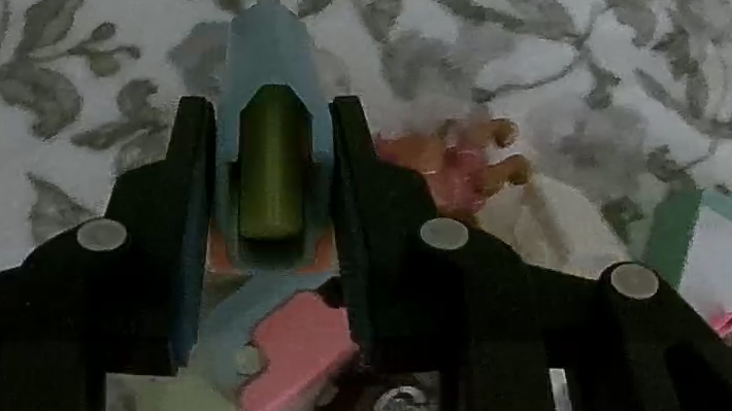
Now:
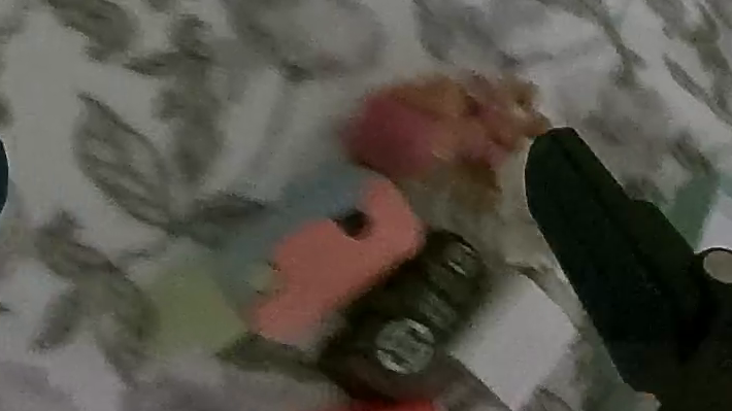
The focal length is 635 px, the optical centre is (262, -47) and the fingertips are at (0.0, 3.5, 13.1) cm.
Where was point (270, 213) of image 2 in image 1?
[247, 290]
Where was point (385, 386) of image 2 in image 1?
out of view
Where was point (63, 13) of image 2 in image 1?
[1, 87]
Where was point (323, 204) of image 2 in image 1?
[301, 277]
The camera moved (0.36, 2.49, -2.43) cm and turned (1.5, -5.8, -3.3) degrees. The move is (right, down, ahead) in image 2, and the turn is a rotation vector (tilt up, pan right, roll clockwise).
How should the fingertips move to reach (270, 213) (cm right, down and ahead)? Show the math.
Match in image 1: (247, 290)
Lens distortion: too large to triangulate
Estimated depth ≈ 20.9 cm
Right of the camera ≈ 0.3 cm
Down from the camera ≈ 9.1 cm
Offset = (right, down, depth) − fingertips = (0.3, 9.1, 20.9) − (0.0, 3.5, 13.1) = (0.3, 5.6, 7.8) cm
Between the fingers? no
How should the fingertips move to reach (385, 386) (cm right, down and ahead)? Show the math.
Match in image 1: out of view, so can't triangulate
Estimated depth ≈ 17.5 cm
Right of the camera ≈ 4.1 cm
Down from the camera ≈ 14.6 cm
Offset = (right, down, depth) − fingertips = (4.1, 14.6, 17.5) − (0.0, 3.5, 13.1) = (4.1, 11.1, 4.4) cm
Between the fingers? no
